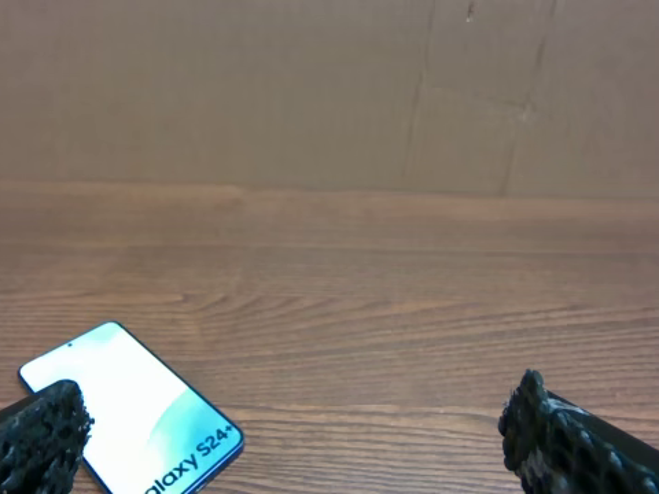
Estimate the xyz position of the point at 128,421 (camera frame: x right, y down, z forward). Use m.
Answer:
(-0.123, 0.107, 0.264)

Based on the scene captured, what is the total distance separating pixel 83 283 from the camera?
0.394 meters

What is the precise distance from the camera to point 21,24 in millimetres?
496

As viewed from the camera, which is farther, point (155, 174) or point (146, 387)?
point (155, 174)

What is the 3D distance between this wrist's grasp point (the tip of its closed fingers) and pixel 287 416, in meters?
0.211

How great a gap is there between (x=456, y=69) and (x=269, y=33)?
23.3cm

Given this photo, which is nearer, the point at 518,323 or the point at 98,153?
the point at 518,323

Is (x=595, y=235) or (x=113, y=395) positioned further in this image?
(x=595, y=235)

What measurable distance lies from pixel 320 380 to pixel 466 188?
419mm

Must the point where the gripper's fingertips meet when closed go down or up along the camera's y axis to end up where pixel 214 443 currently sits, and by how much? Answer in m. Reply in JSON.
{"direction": "down", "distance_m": 0.082}

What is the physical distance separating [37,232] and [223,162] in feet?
0.781

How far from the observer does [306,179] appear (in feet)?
2.021

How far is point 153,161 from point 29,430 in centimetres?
56.4

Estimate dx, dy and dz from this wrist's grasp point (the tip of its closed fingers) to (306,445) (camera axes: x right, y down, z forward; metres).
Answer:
(-0.008, 0.088, 0.178)

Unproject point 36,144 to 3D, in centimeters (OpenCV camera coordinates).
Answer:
(-38.7, -13.5, 56.4)

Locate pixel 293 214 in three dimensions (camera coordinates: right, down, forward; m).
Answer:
(-0.045, -0.039, 0.540)

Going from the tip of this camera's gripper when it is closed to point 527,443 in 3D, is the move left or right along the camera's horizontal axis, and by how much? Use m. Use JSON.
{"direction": "right", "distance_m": 0.047}

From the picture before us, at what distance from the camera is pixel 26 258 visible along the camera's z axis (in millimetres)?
421

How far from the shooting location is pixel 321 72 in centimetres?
54.9

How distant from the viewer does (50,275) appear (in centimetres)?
40.0

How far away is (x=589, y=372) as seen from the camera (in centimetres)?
34.7

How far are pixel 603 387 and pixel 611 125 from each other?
1.384ft

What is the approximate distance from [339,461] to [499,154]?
1.608ft

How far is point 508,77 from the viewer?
1.874ft

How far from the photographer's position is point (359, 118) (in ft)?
1.906

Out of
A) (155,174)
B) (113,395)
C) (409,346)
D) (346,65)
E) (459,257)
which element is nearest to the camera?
(113,395)

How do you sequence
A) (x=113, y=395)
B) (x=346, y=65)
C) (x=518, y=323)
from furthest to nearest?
(x=346, y=65), (x=518, y=323), (x=113, y=395)
